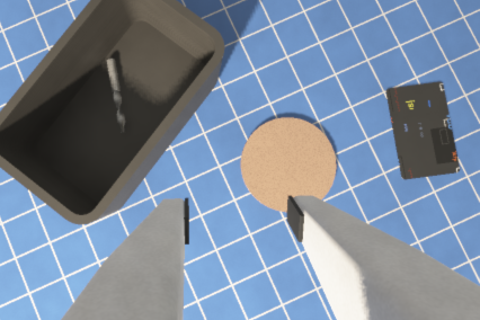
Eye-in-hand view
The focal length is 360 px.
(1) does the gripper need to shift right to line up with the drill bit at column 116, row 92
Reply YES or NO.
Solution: NO
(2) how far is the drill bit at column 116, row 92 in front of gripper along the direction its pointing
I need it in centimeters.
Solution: 22.1 cm along the approach axis.
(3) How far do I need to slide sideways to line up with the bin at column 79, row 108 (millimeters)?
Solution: Estimate: 120 mm left.
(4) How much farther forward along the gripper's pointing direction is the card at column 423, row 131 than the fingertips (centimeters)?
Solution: The card at column 423, row 131 is 21.4 cm ahead.
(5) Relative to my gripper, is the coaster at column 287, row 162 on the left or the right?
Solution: It's right for the coaster at column 287, row 162.
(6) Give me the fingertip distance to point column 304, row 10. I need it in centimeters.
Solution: 28.6 cm away.
